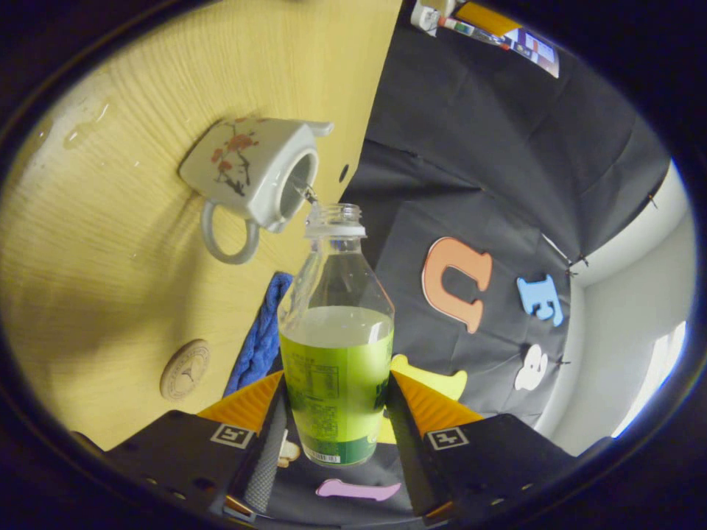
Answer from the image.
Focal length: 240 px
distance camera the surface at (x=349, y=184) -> 81.9 cm
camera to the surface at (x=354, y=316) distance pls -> 10.4 cm
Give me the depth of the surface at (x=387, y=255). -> 73.7 cm
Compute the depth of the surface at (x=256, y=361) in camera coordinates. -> 41.4 cm
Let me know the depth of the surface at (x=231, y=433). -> 5.7 cm
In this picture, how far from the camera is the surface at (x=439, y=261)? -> 78.6 cm
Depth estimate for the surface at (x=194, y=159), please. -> 11.1 cm
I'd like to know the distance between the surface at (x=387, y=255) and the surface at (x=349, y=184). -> 33.3 cm
